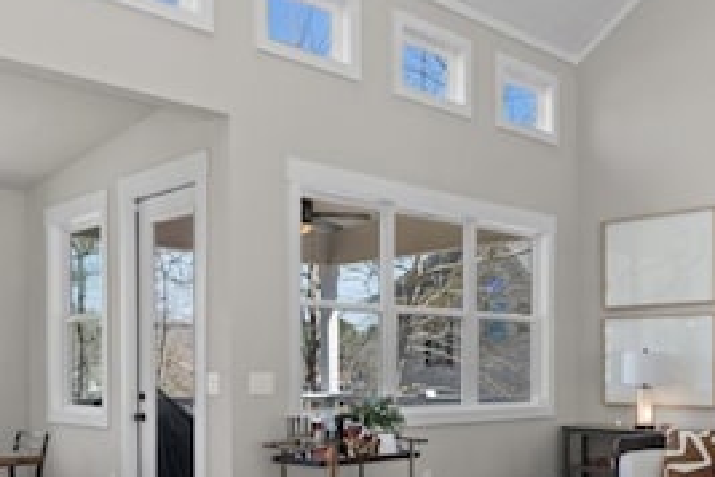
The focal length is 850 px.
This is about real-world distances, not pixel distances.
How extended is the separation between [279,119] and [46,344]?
2932 millimetres

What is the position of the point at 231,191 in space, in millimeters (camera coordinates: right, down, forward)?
(-713, -252, 4959)

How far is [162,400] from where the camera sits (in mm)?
5589

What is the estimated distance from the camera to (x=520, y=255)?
6.90 meters

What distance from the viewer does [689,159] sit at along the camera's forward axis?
658 cm

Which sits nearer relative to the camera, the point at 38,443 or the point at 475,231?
the point at 38,443

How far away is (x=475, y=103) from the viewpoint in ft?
21.4

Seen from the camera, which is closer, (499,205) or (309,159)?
(309,159)

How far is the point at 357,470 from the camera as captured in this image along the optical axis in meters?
5.39

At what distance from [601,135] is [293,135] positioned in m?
3.10

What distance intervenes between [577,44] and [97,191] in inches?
159

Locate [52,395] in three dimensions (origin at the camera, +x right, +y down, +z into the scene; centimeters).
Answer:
(-237, 123, 662)

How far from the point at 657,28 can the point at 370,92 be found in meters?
2.64

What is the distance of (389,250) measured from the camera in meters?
5.85

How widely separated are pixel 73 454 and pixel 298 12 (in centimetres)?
357

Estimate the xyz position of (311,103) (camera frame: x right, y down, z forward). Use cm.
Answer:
(-27, -82, 543)

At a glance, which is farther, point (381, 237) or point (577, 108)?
point (577, 108)

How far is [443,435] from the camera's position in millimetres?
5985

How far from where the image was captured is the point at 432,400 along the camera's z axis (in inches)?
239

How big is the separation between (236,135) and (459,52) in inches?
87.6

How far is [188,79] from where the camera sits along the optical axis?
483cm
